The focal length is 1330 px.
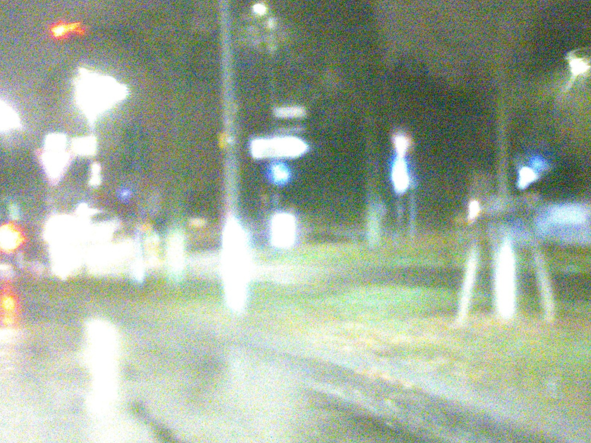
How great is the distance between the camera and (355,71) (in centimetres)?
3407

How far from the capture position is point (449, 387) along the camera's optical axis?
33.9ft

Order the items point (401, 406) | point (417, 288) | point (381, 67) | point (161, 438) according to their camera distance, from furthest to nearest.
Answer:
point (381, 67) → point (417, 288) → point (401, 406) → point (161, 438)

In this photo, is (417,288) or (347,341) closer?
(347,341)

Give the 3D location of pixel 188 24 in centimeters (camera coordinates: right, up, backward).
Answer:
(-162, 296, -2006)

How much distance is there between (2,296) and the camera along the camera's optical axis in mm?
32322

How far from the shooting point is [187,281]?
908 inches

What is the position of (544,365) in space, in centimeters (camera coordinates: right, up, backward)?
(220, -126, -1179)

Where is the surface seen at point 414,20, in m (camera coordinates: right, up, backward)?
(1.35, 2.25, -15.01)

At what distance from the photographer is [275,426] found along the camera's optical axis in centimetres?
911

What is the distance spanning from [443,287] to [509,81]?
6094 millimetres

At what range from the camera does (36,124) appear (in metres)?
27.4

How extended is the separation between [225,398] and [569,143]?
60.8m

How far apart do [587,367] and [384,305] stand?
6.93 metres

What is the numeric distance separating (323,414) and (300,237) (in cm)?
2674

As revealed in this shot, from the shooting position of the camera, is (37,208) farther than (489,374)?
Yes

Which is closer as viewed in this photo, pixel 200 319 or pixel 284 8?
pixel 200 319

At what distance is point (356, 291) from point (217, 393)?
34.4 ft

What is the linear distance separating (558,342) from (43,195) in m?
16.4

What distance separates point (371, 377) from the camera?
37.7ft

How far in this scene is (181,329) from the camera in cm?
1677

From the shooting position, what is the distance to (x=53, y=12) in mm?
24377

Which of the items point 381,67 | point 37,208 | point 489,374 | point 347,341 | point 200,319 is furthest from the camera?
point 381,67
